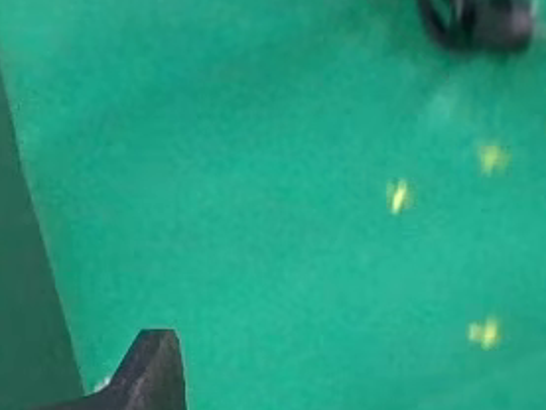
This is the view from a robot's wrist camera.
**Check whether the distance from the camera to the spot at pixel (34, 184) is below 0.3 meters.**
No.

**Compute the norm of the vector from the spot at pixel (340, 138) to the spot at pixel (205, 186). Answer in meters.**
Around 0.070 meters.

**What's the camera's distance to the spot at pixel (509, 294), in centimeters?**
Estimated at 37.1 centimeters.

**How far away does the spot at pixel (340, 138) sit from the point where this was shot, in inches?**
17.1 inches.

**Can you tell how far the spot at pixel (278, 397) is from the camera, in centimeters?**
Somewhere near 37.3 centimeters.

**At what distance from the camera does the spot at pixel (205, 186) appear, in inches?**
Maybe 17.2 inches.

